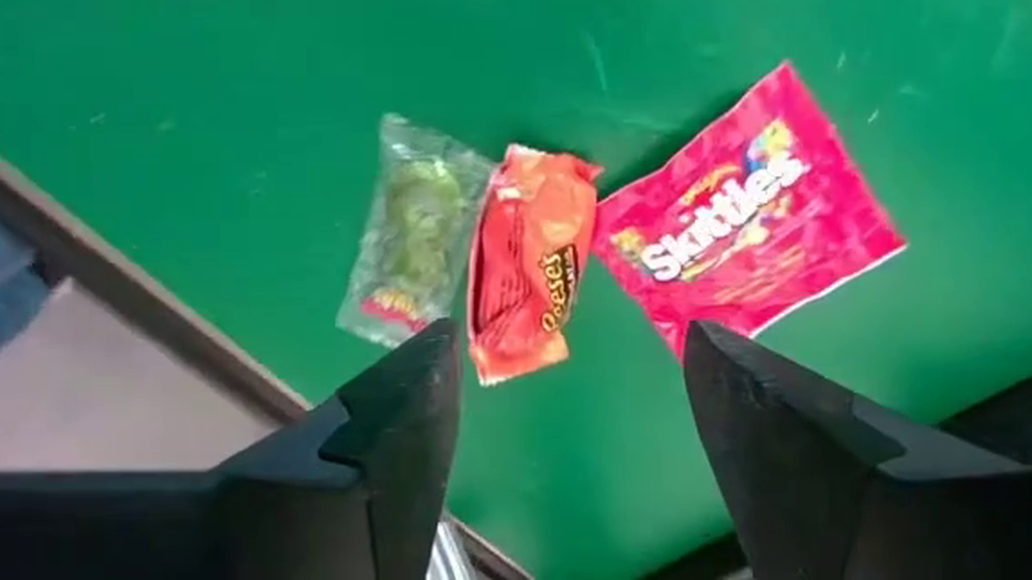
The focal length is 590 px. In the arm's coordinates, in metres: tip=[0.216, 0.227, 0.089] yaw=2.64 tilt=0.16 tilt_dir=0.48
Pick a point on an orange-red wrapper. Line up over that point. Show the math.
Orange-red wrapper: pixel (534, 229)
Spot straight below the gripper: (592, 182)
Gap right in the picture ≈ -0.017 m
Gap up in the picture ≈ -0.012 m
Picture right, in the arm's axes = (cos(yaw), sin(yaw)) = (cos(2.64), sin(2.64)) = (-0.877, 0.481)
Picture up, in the arm's axes = (-sin(yaw), cos(yaw)) = (-0.481, -0.877)
Move = gap right × picture right + gap up × picture up = -0.017 × (-0.877, 0.481) + (-0.012) × (-0.481, -0.877) = (0.021, 0.002) m
New position = tip + move = (0.216, 0.227) + (0.021, 0.002) = (0.237, 0.229) m
Distance to move = √(0.021² + 0.002²) = 0.021 m
Lined up already (within 0.02 m)? 0.021 ≥ 0.02, so no
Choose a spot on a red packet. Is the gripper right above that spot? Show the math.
Red packet: pixel (735, 235)
Spot straight below the gripper: (592, 182)
Gap right in the picture ≈ 0.047 m
Gap up in the picture ≈ -0.017 m
Picture right, in the arm's axes = (cos(yaw), sin(yaw)) = (cos(2.64), sin(2.64)) = (-0.877, 0.481)
Picture up, in the arm's axes = (-sin(yaw), cos(yaw)) = (-0.481, -0.877)
Move = gap right × picture right + gap up × picture up = 0.047 × (-0.877, 0.481) + (-0.017) × (-0.481, -0.877) = (-0.033, 0.038) m
New position = tip + move = (0.216, 0.227) + (-0.033, 0.038) = (0.183, 0.265) m
Distance to move = √((-0.033)² + 0.038²) = 0.050 m
Lined up (within 0.02 m)? 0.050 ≥ 0.02, so no
